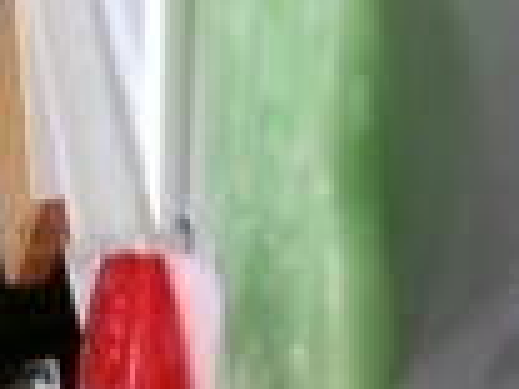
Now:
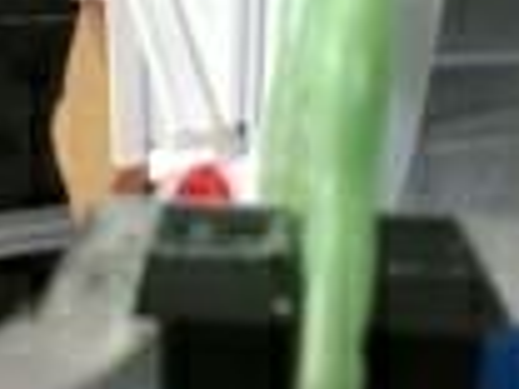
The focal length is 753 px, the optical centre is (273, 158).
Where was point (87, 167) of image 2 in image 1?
[11, 173]
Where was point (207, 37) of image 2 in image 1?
[137, 74]
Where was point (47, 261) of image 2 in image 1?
hidden
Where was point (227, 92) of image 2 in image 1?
[158, 180]
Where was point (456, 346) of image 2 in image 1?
out of view
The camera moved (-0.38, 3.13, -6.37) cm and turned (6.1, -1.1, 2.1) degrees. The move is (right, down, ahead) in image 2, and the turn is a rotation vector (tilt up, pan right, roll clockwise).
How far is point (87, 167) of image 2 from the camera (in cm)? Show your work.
In image 1: (11, 173)
Lens distortion: small
Corrected for the turn = (11, 173) rotated by (-6.1, 1.1, -2.1) degrees = (27, 263)
Shift in y = 263 − 167 = 96 px
Pixels from centre = 263 − 158 = 105 px
Depth = (focal length × move down − pixels from centre × move ahead) / shift = (753 × 3.13 − 105 × (-6.37)) / 96 = (2356.89 − (-668.85)) / 96 = 3025.74 / 96 = 31.5 cm
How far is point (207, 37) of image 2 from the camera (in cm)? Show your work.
In image 1: (137, 74)
Lens distortion: small
Corrected for the turn = (137, 74) rotated by (-6.1, 1.1, -2.1) degrees = (151, 159)
Shift in y = 159 − 37 = 122 px
Pixels from centre = 159 − 158 = 1 px
Depth = (focal length × move down − pixels from centre × move ahead) / shift = (753 × 3.13 − 1 × (-6.37)) / 122 = (2356.89 − (-6.37)) / 122 = 2363.26 / 122 = 19.4 cm
